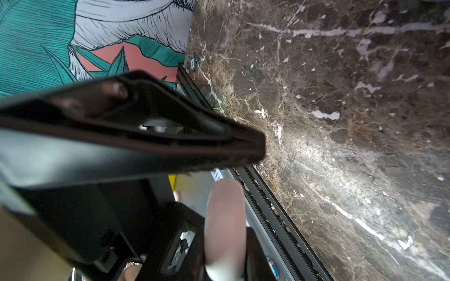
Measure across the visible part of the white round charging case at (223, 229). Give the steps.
Actual span ≈ 2.0 cm
Edges: (204, 229), (246, 229)
Span in the image = 246 - 204 = 42 px
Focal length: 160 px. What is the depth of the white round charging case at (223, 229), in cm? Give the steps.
Distance = focal length × actual span / span in the image = 160 × 2.0 / 42 = 7.6 cm
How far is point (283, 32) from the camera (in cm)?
22.7
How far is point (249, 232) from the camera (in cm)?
8.5
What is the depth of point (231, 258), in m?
0.070
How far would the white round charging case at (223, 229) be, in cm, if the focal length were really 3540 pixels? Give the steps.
Distance = focal length × actual span / span in the image = 3540 × 2.0 / 42 = 168.6 cm
